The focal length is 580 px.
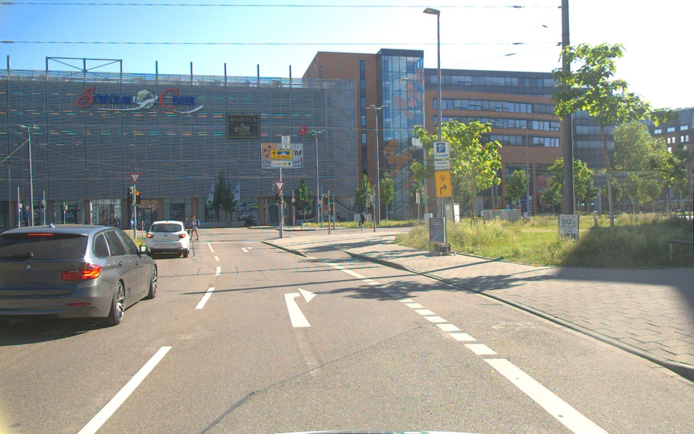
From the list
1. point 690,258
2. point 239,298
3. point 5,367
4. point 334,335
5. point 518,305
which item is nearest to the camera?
point 5,367

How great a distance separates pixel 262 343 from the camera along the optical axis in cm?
713

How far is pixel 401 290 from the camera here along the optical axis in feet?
40.0

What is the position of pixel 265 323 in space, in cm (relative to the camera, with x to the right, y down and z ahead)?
(-125, 151, 843)

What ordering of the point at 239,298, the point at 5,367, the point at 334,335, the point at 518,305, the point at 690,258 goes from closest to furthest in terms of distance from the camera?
1. the point at 5,367
2. the point at 334,335
3. the point at 518,305
4. the point at 239,298
5. the point at 690,258

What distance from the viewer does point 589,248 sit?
1600cm

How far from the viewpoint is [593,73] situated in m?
16.3

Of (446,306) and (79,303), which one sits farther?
(446,306)

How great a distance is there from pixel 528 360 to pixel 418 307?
3.71 metres

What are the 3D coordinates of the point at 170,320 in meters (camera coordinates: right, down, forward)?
(-2.73, 1.52, 8.72)

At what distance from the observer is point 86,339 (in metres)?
7.32

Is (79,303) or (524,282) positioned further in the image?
(524,282)

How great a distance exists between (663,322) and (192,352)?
6.08m

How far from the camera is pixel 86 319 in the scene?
23.7 ft

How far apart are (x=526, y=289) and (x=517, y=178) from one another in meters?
63.5

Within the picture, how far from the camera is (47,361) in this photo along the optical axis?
6435 millimetres

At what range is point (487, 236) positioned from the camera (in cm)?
2337

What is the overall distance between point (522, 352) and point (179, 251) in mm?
18522

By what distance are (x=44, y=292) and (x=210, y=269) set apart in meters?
11.1

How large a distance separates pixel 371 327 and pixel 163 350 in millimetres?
2785

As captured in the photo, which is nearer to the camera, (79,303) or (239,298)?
(79,303)

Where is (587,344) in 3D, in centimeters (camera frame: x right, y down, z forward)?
(281, 149, 698)

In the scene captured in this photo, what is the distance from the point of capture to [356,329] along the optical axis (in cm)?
808
